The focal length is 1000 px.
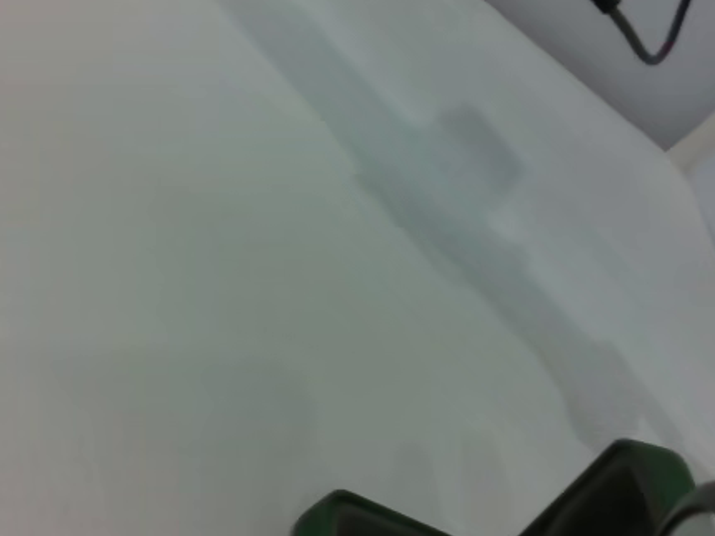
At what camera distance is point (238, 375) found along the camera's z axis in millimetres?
277

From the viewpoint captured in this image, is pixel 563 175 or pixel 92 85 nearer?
pixel 92 85

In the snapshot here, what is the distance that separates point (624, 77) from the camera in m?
0.708

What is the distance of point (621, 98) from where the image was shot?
72.3 cm

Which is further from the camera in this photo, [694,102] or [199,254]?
[694,102]

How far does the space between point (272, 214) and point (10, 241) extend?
0.348 ft

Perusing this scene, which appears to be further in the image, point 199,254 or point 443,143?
point 443,143

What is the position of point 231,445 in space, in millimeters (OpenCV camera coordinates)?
(-33, 46, 259)

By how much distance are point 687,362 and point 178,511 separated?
365 millimetres

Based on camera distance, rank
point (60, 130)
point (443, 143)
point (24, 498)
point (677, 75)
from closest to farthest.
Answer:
1. point (24, 498)
2. point (60, 130)
3. point (443, 143)
4. point (677, 75)

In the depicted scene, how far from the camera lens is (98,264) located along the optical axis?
26.5 centimetres

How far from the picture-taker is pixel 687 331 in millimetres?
559

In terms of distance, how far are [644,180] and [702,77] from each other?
3.64 inches

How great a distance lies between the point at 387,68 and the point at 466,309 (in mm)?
150

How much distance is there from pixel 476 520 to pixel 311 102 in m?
0.184

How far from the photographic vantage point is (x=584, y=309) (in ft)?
1.554

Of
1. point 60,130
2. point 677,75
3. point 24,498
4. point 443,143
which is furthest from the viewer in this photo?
point 677,75

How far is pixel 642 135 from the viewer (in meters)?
0.754

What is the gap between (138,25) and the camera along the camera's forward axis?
35.4 cm

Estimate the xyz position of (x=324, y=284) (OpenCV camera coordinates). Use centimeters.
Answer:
(-1.1, 0.6, 33.4)

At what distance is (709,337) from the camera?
1.899 ft

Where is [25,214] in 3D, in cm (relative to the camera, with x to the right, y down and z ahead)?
(-8.5, -1.4, 25.8)

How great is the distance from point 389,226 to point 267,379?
0.402 ft
